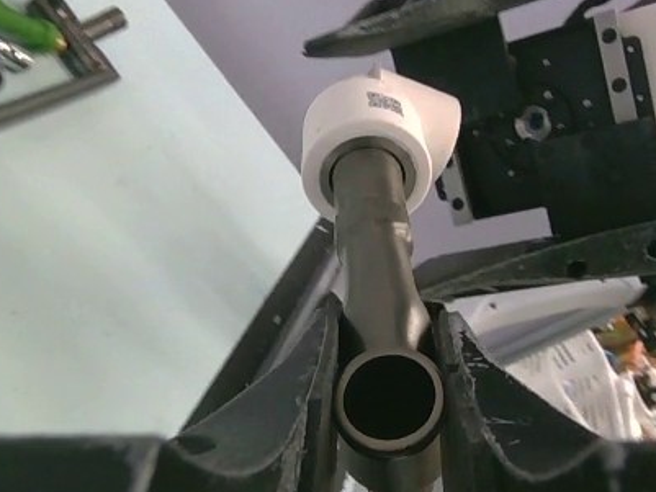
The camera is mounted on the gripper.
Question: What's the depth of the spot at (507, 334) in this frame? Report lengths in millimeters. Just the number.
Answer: 900

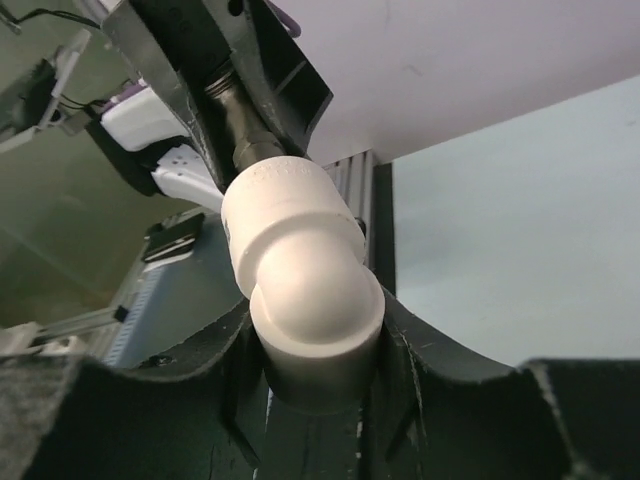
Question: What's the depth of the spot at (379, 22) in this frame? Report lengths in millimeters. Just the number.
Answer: 591

